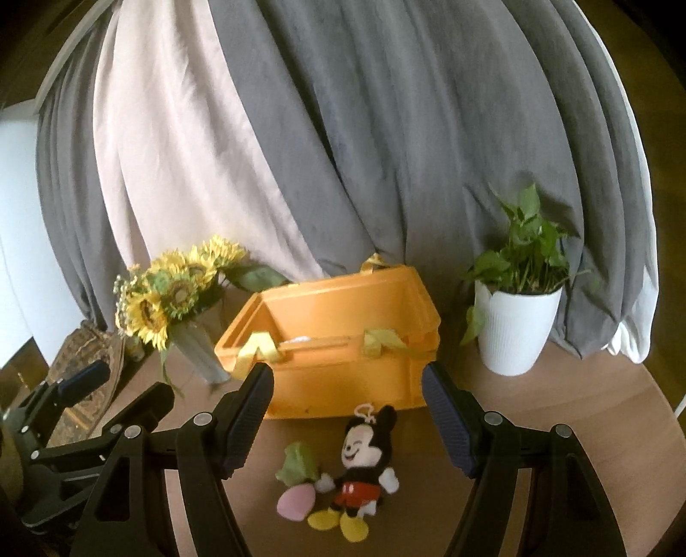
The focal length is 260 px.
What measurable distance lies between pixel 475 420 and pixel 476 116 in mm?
437

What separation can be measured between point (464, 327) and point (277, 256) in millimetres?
391

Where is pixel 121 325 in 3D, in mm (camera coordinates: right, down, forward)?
(-390, 54, 332)

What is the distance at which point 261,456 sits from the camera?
30.8 cm

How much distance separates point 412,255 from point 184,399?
524 mm

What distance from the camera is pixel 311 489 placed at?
238 mm

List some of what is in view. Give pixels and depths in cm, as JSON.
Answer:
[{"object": "Mickey Mouse plush", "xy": [365, 463], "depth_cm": 24.3}, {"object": "green plant", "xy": [529, 246], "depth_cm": 25.9}]

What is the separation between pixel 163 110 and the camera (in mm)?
349

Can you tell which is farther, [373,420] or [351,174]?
[351,174]

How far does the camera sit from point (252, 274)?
47.7 centimetres

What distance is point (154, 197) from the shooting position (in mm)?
428

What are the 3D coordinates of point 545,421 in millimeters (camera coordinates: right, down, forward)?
(270, 174, 253)

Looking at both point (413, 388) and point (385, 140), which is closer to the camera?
point (413, 388)

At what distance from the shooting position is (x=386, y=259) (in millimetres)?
482

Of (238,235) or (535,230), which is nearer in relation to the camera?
(535,230)

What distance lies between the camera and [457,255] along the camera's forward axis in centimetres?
41.4

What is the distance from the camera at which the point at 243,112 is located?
0.41 meters

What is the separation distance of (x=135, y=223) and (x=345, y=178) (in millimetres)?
559
